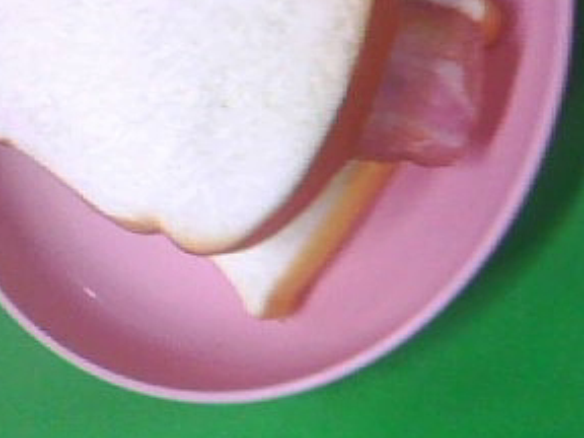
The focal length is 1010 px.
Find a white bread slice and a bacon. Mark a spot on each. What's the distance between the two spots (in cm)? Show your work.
White bread slice: pixel (169, 31), depth ≈ 26.4 cm
Bacon: pixel (420, 122), depth ≈ 26.8 cm
Gap in the image plane ≈ 7.0 cm
Depth gap = 26.8 - 26.4 = 0.4 cm
Distance = sqrt(gap in the image plane^2 + depth gap^2) = sqrt(7.0^2 + 0.4^2) = 7.0 cm
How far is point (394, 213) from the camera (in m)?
0.30
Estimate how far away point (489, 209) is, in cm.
26.7
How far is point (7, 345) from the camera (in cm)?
36.2
